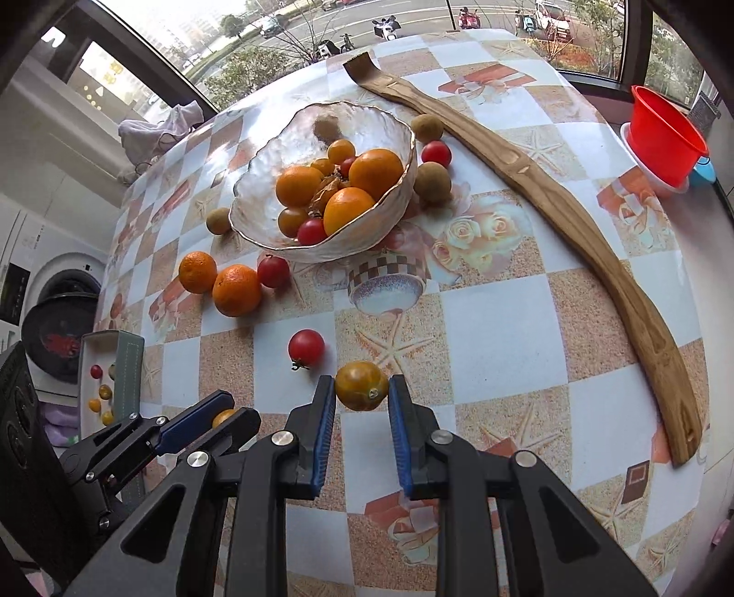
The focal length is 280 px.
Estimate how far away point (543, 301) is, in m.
0.134
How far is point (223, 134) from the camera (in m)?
0.311
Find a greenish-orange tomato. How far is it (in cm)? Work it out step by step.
Pixel: (361, 386)
Edge pixels: (361, 361), (361, 411)
Size in pixels = 411 − 361 = 50 px
Real size ≈ 2.2 cm
Depth = focal length × real size / size in pixels = 280 × 2.2 / 50 = 12.3 cm
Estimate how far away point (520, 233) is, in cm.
14.7
